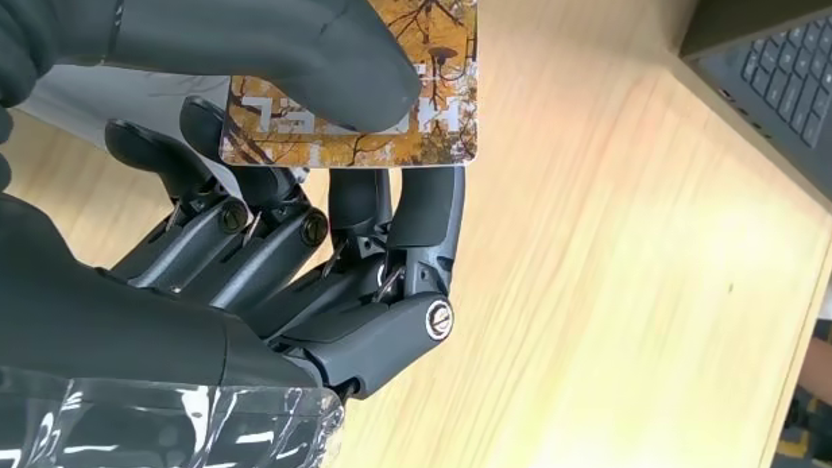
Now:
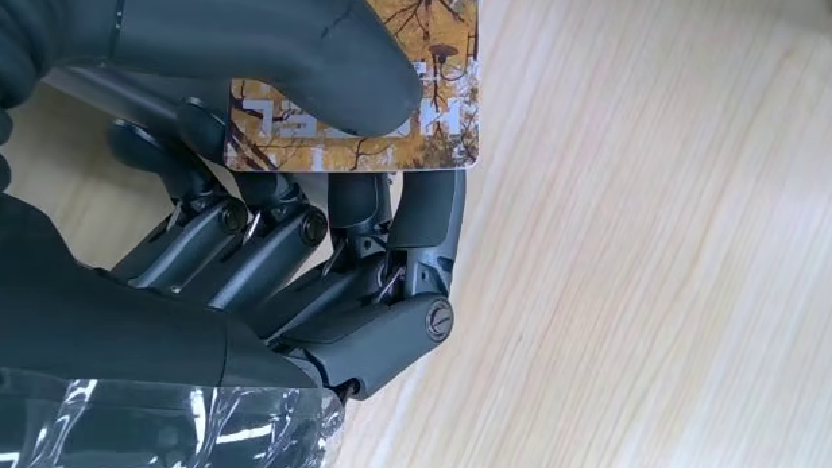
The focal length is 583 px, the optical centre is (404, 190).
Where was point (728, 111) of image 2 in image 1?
[589, 129]
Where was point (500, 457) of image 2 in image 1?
[403, 423]
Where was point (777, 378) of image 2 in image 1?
[636, 352]
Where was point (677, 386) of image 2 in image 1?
[553, 360]
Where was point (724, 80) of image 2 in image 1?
[585, 103]
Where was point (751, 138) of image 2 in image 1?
[608, 151]
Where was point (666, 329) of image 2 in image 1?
[542, 311]
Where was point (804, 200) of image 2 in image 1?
[654, 202]
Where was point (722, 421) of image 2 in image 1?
[591, 389]
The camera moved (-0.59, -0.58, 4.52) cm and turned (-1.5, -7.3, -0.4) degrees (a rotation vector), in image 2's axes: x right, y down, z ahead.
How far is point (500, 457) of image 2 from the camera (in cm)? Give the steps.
Match in image 1: (403, 423)
Lens distortion: small
Corrected for the turn = (403, 423) rotated by (1.5, 7.3, 0.4) degrees = (476, 407)
Shift in y = 407 - 457 = -50 px
Pixels from centre = 407 - 190 = 217 px
Depth = (focal length * move down - pixels from centre * move ahead) / shift = (583 * (-0.58) - 217 * 4.52) / (-50) = (-338.14 - 980.84) / (-50) = -1318.98 / (-50) = 26.4 cm
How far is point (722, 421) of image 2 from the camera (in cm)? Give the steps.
Match in image 1: (591, 389)
Lens distortion: small
Corrected for the turn = (591, 389) rotated by (1.5, 7.3, 0.4) degrees = (673, 383)
Shift in x = 673 - 722 = -49 px
Pixels from centre = 673 - 404 = 269 px
Depth = (focal length * move right - pixels from centre * move ahead) / shift = (583 * (-0.59) - 269 * 4.52) / (-49) = (-343.97 - 1215.88) / (-49) = -1559.85 / (-49) = 31.8 cm
